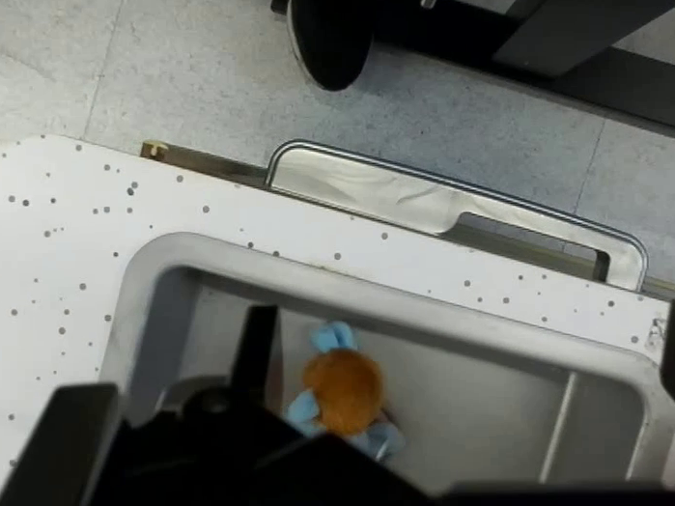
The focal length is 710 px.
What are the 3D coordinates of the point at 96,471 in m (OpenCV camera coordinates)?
(-0.031, 0.028, 0.092)

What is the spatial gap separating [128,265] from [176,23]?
2.070 ft

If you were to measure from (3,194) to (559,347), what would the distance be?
254 mm

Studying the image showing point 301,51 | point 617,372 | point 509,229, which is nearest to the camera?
point 617,372

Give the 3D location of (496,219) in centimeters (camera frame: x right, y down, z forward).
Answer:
(9.8, -2.1, 43.5)

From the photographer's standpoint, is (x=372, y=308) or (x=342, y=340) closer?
(x=372, y=308)

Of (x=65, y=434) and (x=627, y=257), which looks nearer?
(x=65, y=434)

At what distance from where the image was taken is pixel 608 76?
0.82m

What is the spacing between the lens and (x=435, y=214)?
1.431 ft

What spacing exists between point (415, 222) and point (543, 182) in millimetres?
485

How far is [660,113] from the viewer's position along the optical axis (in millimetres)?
826

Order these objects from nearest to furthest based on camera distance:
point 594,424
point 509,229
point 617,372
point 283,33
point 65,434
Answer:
point 65,434 → point 617,372 → point 594,424 → point 509,229 → point 283,33

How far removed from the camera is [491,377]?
38.4 centimetres

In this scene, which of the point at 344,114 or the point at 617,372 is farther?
the point at 344,114

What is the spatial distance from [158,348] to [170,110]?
590mm

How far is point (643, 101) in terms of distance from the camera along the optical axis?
0.82 metres

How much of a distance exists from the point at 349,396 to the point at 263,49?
0.62 meters

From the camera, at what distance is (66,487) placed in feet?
0.29

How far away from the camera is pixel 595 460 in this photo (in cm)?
34.4

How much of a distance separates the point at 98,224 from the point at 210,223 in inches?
1.98

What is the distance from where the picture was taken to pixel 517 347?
0.31 metres

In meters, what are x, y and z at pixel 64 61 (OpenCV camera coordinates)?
(-0.337, -0.237, 0.881)

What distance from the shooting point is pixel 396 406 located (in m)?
0.39
